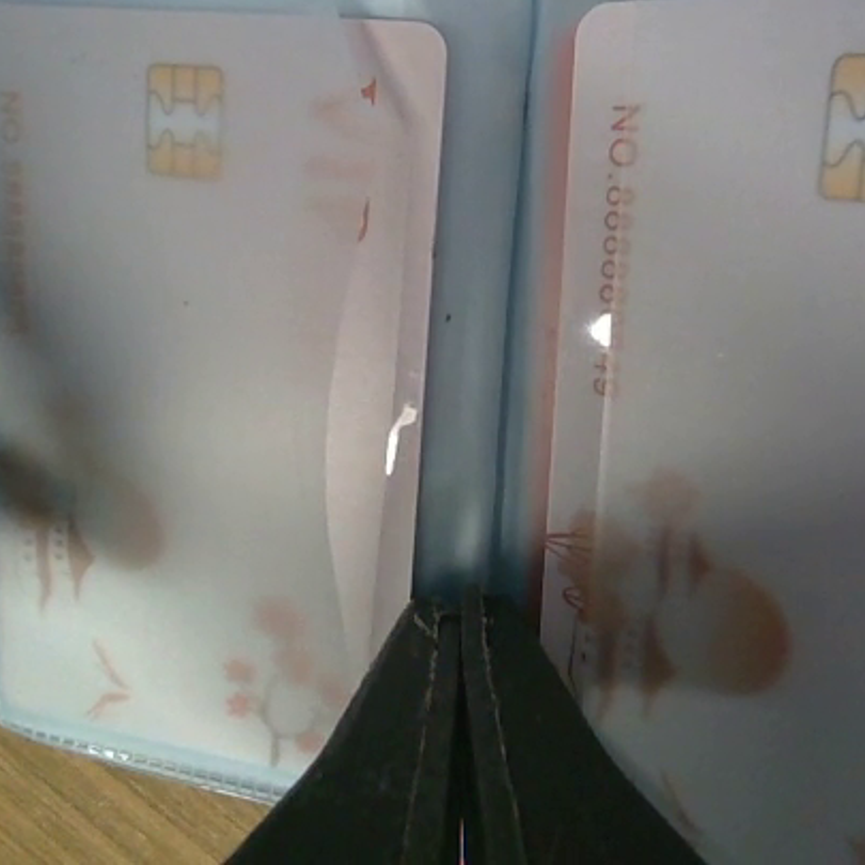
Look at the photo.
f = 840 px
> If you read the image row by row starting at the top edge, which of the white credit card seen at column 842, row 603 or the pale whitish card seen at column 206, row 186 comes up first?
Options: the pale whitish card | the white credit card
the pale whitish card
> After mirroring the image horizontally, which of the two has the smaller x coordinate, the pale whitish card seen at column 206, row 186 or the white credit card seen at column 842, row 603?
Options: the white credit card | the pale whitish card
the white credit card
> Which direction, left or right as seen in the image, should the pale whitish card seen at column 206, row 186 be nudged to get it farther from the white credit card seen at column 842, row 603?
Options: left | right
left
